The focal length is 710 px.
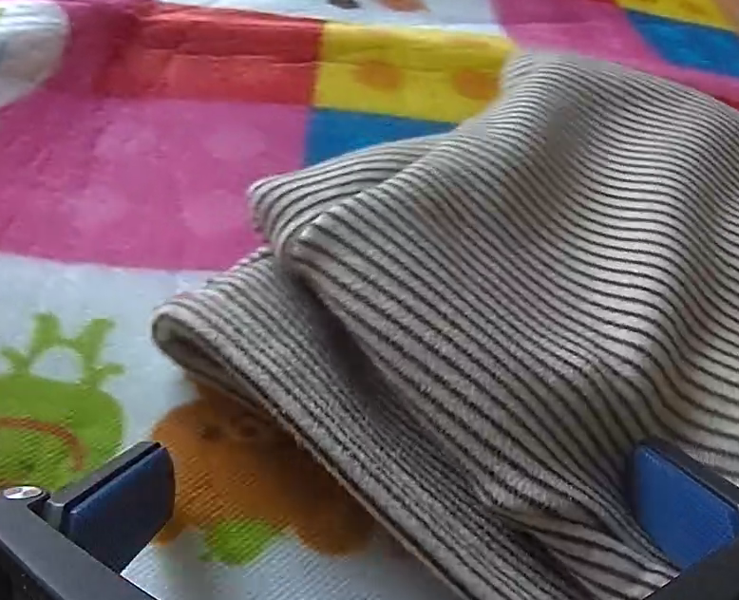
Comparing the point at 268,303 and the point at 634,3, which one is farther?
the point at 634,3

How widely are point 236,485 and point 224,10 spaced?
10.48 inches

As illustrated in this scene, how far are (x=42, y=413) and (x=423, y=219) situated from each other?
106mm

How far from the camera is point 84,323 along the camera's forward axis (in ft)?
0.613

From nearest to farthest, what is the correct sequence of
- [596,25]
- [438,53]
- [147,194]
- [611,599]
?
[611,599]
[147,194]
[438,53]
[596,25]

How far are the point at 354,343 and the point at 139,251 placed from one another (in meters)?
0.088

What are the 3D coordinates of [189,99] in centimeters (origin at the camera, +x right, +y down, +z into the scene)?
(-7.4, -8.2, 27.7)

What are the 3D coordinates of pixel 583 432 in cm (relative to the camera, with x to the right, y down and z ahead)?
(4.5, 2.8, 14.3)

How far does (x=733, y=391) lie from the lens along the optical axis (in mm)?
154

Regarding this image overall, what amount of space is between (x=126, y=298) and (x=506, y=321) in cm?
10.8

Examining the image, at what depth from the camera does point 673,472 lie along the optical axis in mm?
120

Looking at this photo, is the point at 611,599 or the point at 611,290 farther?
the point at 611,290

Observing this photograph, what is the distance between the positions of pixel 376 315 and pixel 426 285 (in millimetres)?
13

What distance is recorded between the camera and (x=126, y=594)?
7.3cm

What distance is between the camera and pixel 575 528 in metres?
0.134

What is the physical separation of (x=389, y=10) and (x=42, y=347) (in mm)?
271

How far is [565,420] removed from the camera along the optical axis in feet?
0.469

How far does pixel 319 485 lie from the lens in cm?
15.0

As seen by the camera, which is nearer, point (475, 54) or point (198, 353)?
point (198, 353)

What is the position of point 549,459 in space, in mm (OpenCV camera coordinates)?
(37, 33, 140)

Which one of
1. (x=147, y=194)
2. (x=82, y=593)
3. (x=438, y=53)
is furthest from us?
(x=438, y=53)

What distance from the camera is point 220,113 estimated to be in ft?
0.888

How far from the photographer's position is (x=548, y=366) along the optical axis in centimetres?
14.6
